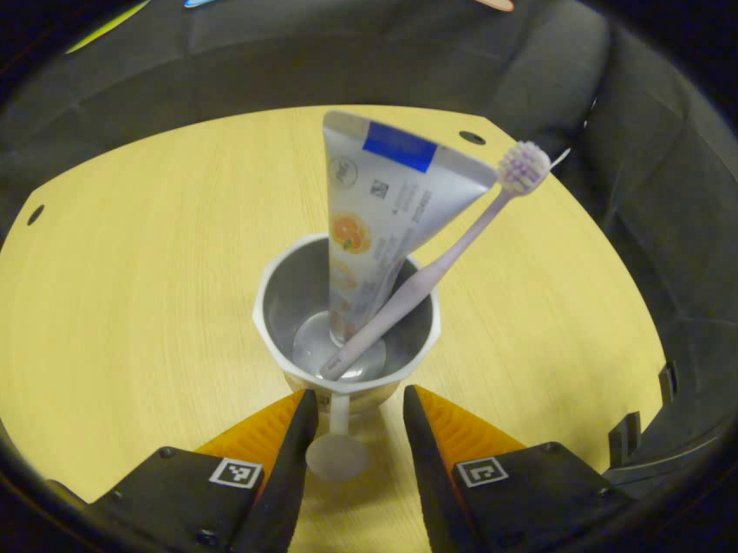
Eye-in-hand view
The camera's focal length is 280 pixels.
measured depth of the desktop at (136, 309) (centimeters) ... 20.2
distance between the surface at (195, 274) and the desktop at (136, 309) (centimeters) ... 8.0
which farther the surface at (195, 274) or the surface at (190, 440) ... surface at (195, 274)
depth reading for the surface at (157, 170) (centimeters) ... 29.3
